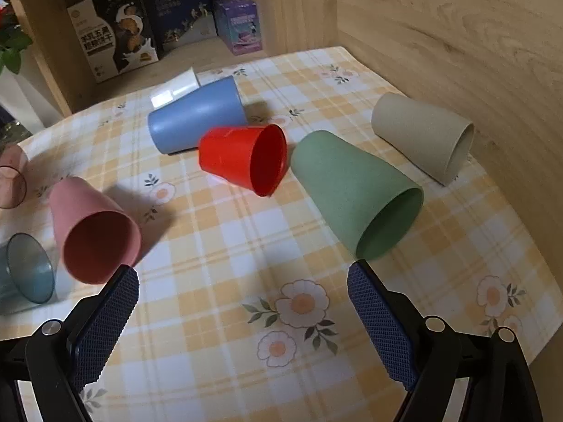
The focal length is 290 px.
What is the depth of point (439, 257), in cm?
19.4
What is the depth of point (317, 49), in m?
0.480
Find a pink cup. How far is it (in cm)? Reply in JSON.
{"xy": [98, 239], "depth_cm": 24.9}
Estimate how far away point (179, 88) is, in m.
0.338
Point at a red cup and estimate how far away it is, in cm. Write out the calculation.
Pixel: (249, 156)
Edge pixels: (243, 127), (243, 187)
Size in the image = 187 − 127 = 60 px
Actual size ≈ 5.2 cm
Distance from the camera = focal length × actual size / size in the image = 290 × 5.2 / 60 = 25.1 cm
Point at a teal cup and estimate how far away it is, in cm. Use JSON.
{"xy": [369, 202], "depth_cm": 16.9}
